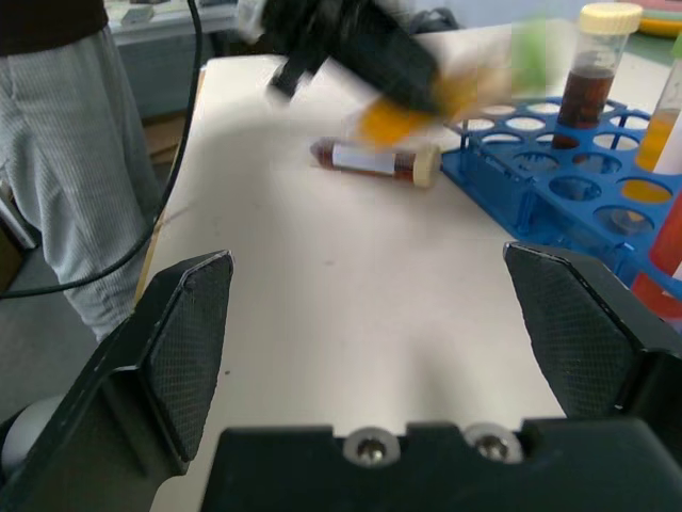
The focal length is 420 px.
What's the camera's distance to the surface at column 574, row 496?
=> about 4.2 cm
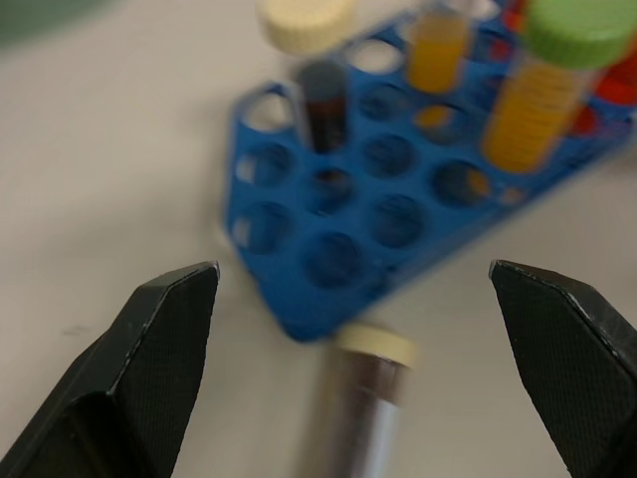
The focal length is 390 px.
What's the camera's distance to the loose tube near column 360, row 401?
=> about 16.7 cm
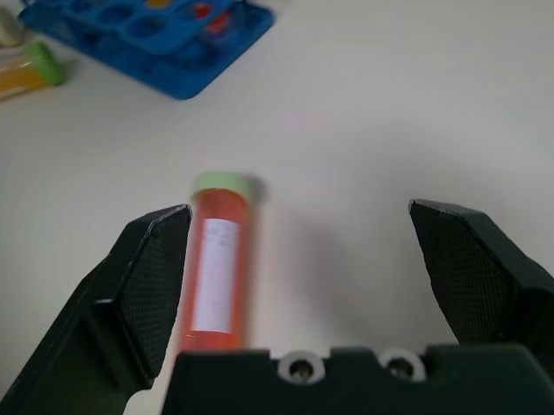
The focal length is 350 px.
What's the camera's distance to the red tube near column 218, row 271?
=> about 17.4 cm
